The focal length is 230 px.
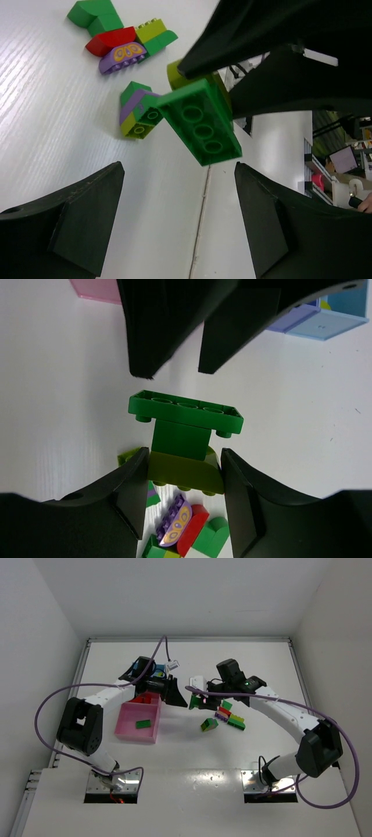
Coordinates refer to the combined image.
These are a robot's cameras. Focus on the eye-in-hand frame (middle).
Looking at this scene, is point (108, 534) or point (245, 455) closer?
point (108, 534)

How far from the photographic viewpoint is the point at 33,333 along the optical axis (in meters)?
0.280

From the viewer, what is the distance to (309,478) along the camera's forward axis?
0.358 metres

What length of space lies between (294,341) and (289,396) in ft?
0.283

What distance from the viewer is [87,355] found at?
29.3 cm

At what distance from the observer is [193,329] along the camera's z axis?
0.101m

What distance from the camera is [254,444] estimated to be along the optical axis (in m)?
0.339

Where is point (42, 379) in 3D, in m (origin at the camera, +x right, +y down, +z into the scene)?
(-0.184, -0.052, 0.281)

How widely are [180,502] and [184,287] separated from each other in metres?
0.253

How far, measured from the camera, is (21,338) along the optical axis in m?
0.277

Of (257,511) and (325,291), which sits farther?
(325,291)

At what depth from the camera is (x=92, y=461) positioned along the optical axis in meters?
0.293

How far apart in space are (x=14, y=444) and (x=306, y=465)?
16.03 inches

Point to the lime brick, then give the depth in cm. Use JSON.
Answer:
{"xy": [185, 475], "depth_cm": 13.3}

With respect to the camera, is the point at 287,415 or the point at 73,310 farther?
the point at 287,415

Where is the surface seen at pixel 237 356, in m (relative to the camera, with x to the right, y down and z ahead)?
(0.070, -0.094, 0.335)

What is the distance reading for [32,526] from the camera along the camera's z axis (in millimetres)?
40

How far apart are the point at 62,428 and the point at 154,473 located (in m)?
0.208
